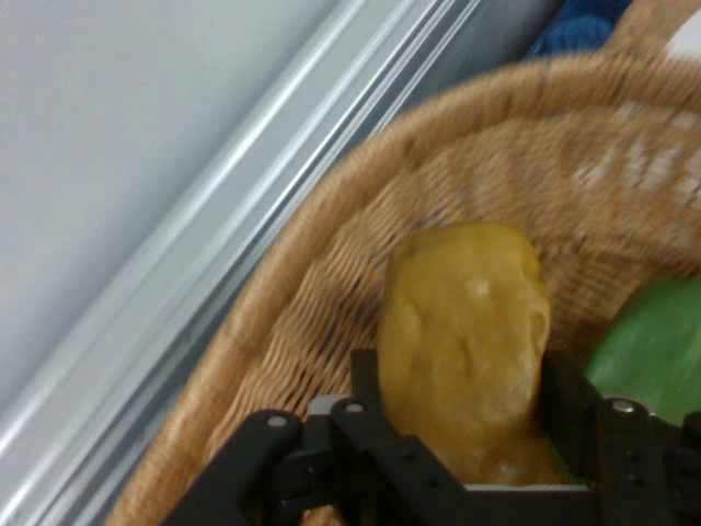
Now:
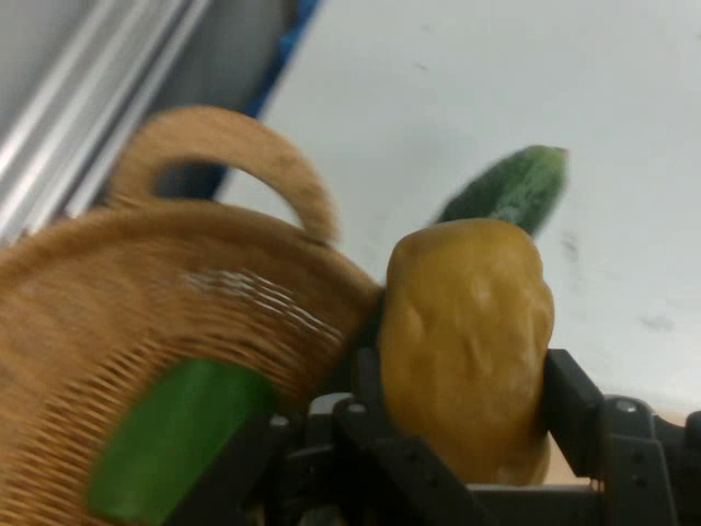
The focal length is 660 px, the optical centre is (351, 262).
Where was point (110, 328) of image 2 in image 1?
[534, 220]
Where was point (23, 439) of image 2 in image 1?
hidden
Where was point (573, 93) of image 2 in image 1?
out of view
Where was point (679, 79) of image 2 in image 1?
out of view
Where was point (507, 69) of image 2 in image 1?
out of view
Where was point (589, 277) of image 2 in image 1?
out of view
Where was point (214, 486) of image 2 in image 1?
on the gripper
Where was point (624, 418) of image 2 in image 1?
on the gripper
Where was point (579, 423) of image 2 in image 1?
on the gripper
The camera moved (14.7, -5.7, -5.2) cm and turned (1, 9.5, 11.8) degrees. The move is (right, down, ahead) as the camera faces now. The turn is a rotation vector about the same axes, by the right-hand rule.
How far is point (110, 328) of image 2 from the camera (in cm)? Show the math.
In image 1: (534, 220)
Lens distortion: small
With the camera's turn undone = (534, 220) rotated by (-1, -9.5, -11.8) degrees = (410, 208)
Parallax in x = 410 - 110 = 300 px
Pixels from centre = 410 - 351 = 59 px
Depth = (focal length * move right - pixels from centre * move ahead) / parallax = (660 * 14.7 - 59 * (-5.2)) / 300 = (9702 - (-306.8)) / 300 = 10008.8 / 300 = 33.4 cm
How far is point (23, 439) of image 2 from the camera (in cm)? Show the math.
In image 1: hidden, so can't triangulate
Estimated depth ~ 32.7 cm
